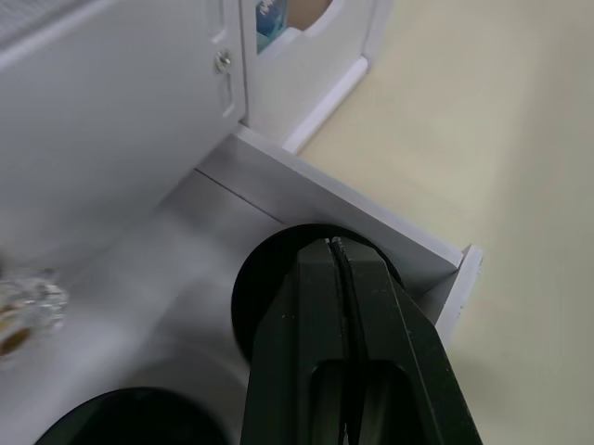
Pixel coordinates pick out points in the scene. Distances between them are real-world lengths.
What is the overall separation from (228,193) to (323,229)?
0.049 m

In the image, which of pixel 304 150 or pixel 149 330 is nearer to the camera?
pixel 149 330

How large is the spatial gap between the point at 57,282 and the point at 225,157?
0.065 meters

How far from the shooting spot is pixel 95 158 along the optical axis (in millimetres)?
77

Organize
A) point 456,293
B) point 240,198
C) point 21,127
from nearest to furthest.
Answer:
point 21,127, point 456,293, point 240,198

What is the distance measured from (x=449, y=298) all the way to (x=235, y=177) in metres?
0.083

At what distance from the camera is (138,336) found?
5.42 inches

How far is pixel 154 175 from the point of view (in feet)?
0.314

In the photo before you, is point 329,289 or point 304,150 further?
point 304,150

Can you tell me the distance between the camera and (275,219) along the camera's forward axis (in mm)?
144

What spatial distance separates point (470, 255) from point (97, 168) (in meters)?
0.101

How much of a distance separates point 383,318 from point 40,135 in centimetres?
6.8

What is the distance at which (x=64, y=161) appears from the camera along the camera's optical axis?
7.1 cm

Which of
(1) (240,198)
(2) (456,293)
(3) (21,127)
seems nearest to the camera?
(3) (21,127)

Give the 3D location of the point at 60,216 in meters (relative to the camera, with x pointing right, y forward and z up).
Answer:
(-0.050, 0.078, 0.000)

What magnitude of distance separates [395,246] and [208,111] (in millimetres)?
68

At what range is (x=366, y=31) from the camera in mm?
209

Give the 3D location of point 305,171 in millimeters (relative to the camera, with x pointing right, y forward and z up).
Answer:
(4, 111, 14)

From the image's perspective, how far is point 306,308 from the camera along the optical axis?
63 millimetres

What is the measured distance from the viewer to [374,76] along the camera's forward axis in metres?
0.248

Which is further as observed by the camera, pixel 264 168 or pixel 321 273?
pixel 264 168

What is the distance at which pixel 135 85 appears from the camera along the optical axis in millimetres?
75

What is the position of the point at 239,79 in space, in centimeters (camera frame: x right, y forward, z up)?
(-1.6, 10.6, 4.0)
